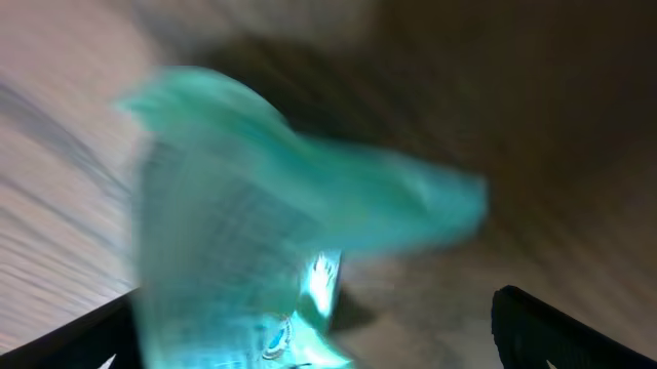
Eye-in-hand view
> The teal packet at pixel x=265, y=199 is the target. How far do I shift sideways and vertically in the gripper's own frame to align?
left: 19mm and up: 24mm
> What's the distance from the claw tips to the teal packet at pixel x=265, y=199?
35mm
